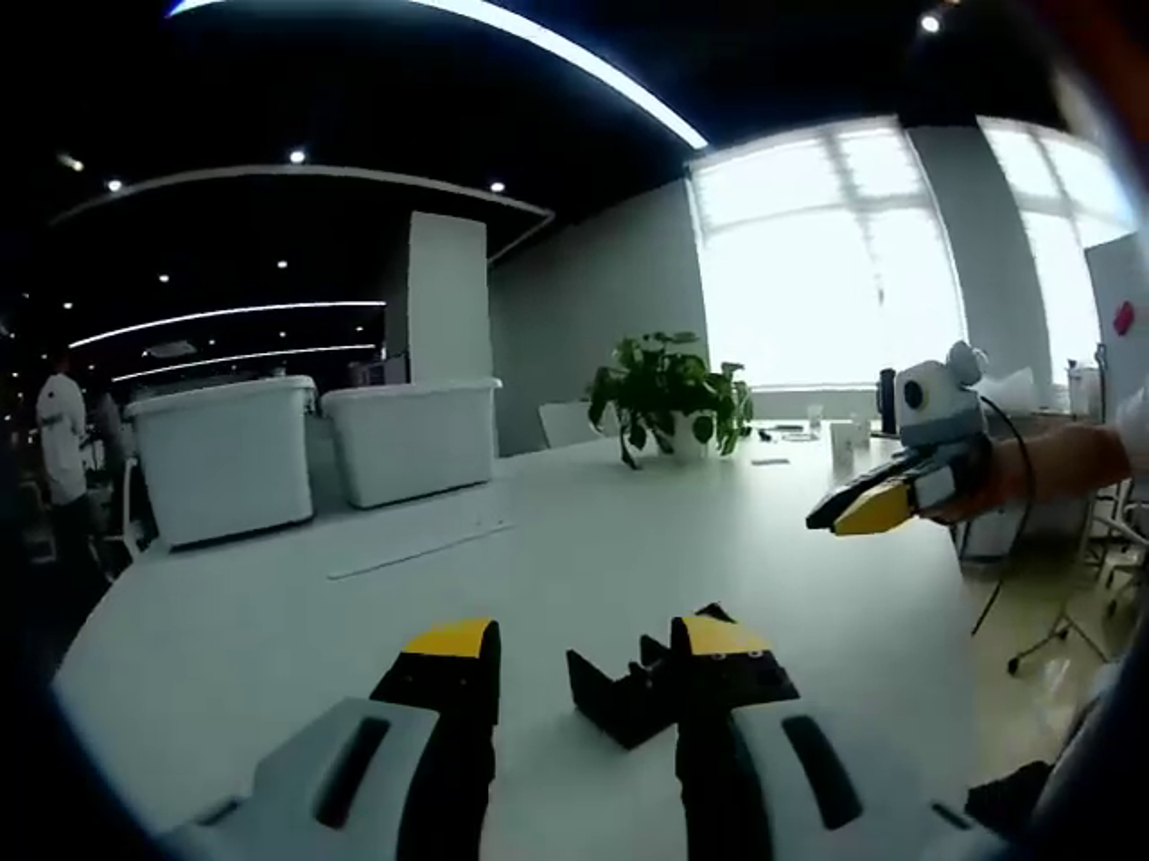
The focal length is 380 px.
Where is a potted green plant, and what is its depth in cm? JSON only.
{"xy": [659, 384], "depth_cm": 84.1}
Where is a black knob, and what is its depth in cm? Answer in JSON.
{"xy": [911, 390], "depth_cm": 21.2}
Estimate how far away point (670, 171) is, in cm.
234.7
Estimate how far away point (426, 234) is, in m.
2.50
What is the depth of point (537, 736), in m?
0.17
